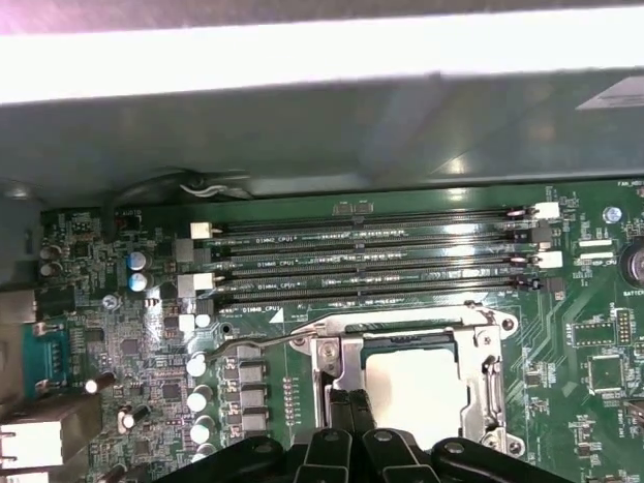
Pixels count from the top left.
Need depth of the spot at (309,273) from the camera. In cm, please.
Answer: about 18.1 centimetres
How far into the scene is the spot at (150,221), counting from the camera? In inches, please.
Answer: about 7.2 inches
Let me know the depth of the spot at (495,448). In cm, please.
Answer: about 17.6 centimetres
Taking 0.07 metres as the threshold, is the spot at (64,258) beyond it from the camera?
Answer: yes
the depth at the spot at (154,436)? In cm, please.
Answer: about 18.0 centimetres
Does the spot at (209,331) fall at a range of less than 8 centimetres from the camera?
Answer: no
